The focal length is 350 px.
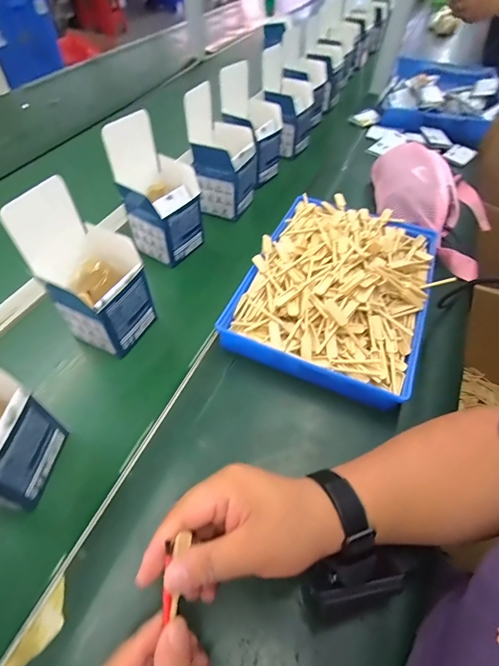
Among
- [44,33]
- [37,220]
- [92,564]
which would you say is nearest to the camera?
[92,564]

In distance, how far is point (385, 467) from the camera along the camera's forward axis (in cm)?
32.2

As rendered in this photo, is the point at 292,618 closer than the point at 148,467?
Yes

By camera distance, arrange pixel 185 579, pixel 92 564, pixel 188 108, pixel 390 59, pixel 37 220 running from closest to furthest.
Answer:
pixel 185 579, pixel 92 564, pixel 37 220, pixel 188 108, pixel 390 59

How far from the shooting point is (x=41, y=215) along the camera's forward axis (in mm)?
358

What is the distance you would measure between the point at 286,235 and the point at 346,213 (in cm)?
12.1

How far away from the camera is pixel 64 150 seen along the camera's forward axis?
0.828 m

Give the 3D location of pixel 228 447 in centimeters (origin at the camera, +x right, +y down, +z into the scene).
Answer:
(-2.3, 12.4, 37.6)

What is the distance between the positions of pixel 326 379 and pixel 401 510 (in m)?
0.146

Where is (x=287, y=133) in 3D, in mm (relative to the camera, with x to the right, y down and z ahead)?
(82, -431, 751)

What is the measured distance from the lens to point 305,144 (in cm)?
77.2

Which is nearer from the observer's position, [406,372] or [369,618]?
[369,618]

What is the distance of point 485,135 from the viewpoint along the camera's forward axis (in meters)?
0.774

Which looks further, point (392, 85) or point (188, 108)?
point (392, 85)

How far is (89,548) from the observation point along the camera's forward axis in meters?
0.317

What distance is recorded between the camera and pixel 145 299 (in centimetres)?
44.2

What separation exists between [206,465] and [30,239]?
29.5 centimetres

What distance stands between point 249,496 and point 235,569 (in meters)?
0.045

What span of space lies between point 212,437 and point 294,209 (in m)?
0.389

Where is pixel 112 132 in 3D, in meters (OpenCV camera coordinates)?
(-0.175, -0.255, 0.443)

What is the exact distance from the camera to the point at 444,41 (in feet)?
5.052

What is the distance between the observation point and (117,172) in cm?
46.5

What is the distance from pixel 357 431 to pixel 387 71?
1032 mm
